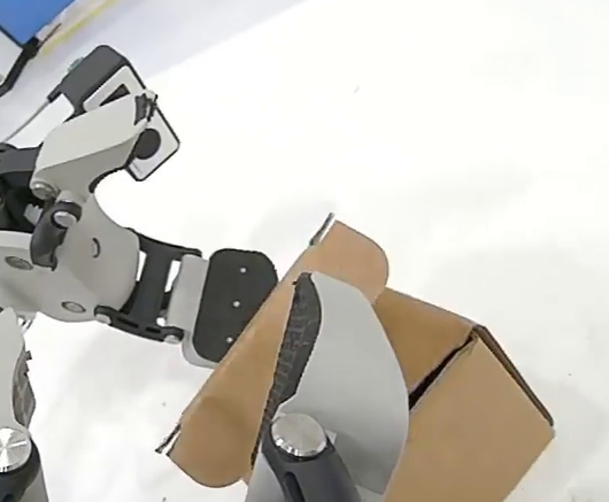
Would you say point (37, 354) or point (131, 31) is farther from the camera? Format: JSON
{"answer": "point (131, 31)"}
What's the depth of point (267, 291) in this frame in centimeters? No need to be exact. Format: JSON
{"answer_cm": 25}
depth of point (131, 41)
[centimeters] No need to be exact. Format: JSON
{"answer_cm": 281}
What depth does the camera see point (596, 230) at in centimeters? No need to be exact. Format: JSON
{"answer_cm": 26}
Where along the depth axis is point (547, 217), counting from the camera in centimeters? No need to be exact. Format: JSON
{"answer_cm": 28}
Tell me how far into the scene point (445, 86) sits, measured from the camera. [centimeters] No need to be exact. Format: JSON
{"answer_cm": 36}
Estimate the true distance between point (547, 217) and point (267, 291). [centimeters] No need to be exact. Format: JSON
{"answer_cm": 13}
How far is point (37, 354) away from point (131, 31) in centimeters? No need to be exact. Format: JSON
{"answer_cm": 282}
